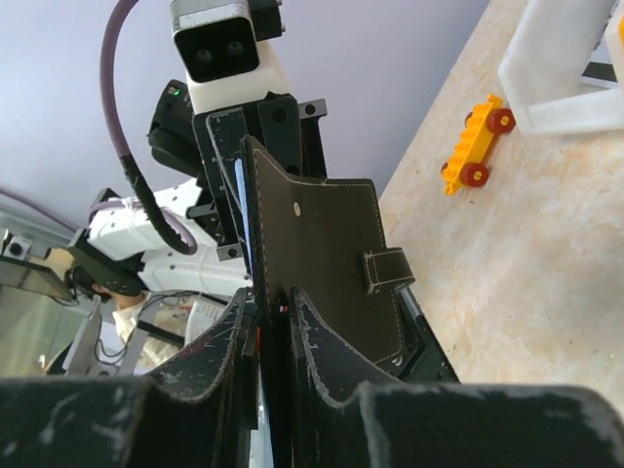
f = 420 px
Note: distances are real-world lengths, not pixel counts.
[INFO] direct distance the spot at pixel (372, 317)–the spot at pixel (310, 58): 611 mm
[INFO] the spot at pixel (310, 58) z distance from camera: 705 mm
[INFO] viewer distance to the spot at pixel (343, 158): 781 mm
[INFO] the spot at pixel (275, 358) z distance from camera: 117 mm
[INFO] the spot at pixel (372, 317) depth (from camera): 193 mm
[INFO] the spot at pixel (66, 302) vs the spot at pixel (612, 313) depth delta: 579 mm
